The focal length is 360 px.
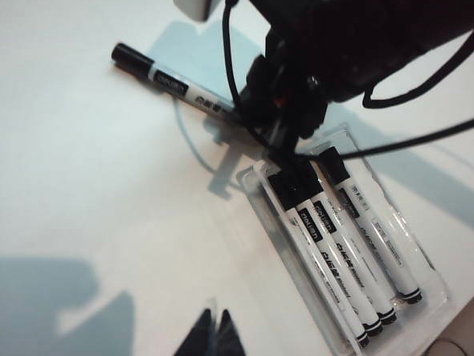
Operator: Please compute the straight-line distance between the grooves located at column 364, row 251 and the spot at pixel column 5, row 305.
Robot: Around 10.0 inches.
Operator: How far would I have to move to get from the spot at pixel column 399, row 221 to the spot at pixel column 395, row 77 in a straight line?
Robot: Around 6.8 inches.
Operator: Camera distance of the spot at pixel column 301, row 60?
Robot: Around 8.2 inches.
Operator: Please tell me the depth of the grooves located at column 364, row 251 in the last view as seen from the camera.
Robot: Around 11.8 inches.
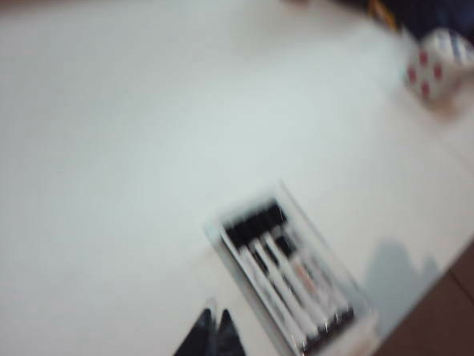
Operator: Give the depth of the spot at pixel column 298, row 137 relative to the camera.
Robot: Around 19.9 inches.
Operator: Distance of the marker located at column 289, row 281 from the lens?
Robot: Around 14.7 inches.
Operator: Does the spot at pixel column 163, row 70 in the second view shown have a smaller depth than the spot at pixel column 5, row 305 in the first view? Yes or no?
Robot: No.
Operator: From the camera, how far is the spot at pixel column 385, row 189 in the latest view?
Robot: Around 19.4 inches.
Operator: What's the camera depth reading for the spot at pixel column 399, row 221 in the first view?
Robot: Around 11.9 inches.
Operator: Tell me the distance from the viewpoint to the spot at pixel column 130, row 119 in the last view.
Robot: Around 17.8 inches.
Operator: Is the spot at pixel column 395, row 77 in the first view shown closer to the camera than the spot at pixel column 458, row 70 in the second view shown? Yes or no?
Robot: Yes.
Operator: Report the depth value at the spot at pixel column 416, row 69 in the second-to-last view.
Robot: Around 15.9 inches.
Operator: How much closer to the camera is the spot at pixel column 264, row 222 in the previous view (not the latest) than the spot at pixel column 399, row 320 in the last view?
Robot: 4.2 inches.
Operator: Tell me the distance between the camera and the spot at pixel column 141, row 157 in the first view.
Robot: Around 10.9 inches.
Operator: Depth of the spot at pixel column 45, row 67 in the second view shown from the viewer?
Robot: Around 18.1 inches.
